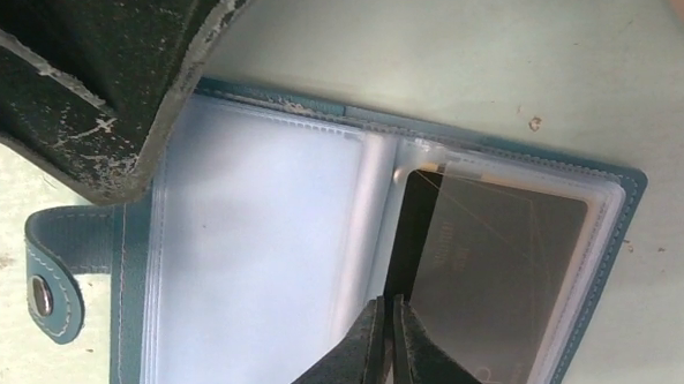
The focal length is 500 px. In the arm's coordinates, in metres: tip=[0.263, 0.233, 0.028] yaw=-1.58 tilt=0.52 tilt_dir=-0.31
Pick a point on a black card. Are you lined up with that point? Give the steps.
Black card: pixel (500, 283)
Spot straight below the gripper: (381, 290)
Gap right in the picture ≈ 0.040 m
Gap up in the picture ≈ -0.001 m
Picture right, in the arm's axes = (cos(yaw), sin(yaw)) = (cos(-1.58), sin(-1.58)) = (-0.009, -1.000)
Picture up, in the arm's axes = (-sin(yaw), cos(yaw)) = (1.000, -0.009)
Move = gap right · picture right + gap up · picture up = 0.040 · (-0.009, -1.000) + (-0.001) · (1.000, -0.009) = (-0.001, -0.040) m
Goal = tip + move = (0.263, 0.233) + (-0.001, -0.040) = (0.262, 0.193) m
Distance to move = √((-0.001)² + (-0.040)²) = 0.040 m
Lined up (within 0.02 m)? 0.040 ≥ 0.02, so no
